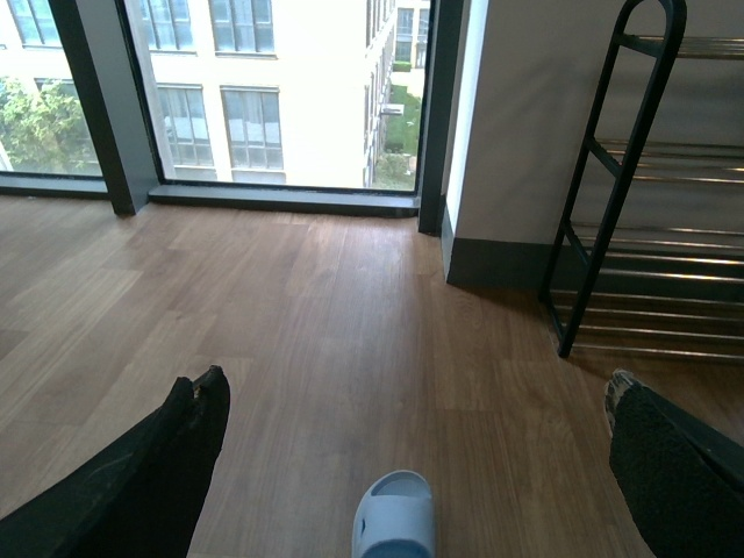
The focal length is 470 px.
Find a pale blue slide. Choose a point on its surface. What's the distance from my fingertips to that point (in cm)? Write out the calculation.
Where the fingertips would meet: pixel (412, 383), depth ≈ 10.2 cm
Pale blue slide: pixel (376, 535), depth ≈ 48.5 cm
Ahead = object depth - fingertip depth = 48.5 - 10.2 = 38.3 cm
Right of the fingertips ≈ -0.4 cm
Down from the fingertips ≈ 24.2 cm
Straight-line distance = √(ahead² + right² + down²) = √(38.3² + (-0.4)² + 24.2²) = 45.3 cm
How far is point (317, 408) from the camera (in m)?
0.726
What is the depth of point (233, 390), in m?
0.755
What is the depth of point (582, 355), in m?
0.825
